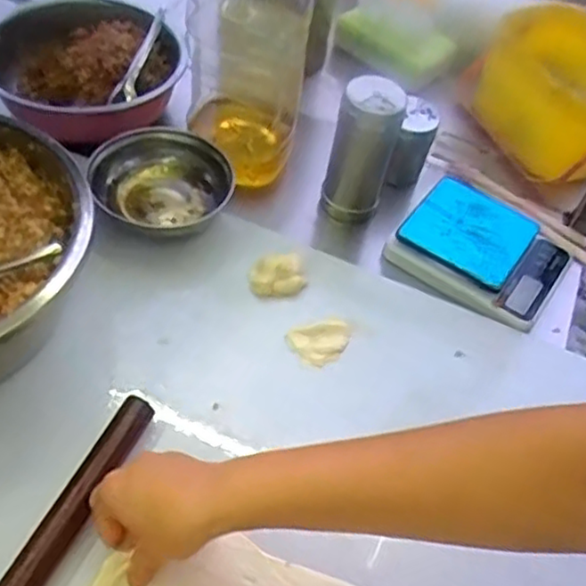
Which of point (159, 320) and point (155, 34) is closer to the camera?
point (159, 320)

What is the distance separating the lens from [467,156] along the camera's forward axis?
80.4 cm

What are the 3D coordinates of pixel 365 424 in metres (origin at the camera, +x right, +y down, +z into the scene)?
(0.074, 0.134, 0.688)

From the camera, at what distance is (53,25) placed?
0.829m

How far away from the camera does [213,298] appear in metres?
0.703

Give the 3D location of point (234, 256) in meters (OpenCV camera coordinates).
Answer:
(-0.061, -0.039, 0.714)

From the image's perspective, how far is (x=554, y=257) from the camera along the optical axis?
72.5 centimetres

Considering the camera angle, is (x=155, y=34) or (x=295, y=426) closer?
(x=295, y=426)

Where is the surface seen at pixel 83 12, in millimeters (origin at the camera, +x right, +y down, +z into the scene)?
(-255, -341, 835)

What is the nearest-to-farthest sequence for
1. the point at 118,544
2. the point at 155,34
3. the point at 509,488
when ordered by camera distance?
the point at 509,488
the point at 118,544
the point at 155,34

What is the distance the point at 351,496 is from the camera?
39.8cm

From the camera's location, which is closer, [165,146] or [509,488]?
[509,488]

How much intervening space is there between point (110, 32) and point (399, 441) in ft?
2.102

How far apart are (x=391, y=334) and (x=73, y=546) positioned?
33.6 centimetres

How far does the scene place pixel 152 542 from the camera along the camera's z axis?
1.415 feet

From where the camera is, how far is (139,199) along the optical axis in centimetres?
70.2

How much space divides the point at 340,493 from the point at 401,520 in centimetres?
3.8

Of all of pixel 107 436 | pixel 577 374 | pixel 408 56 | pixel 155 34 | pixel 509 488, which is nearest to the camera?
pixel 509 488

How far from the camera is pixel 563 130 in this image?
31.78 inches

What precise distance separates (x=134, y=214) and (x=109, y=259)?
0.053 m

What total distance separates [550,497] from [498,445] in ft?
0.122

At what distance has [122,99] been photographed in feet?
2.535

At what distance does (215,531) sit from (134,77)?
0.555m
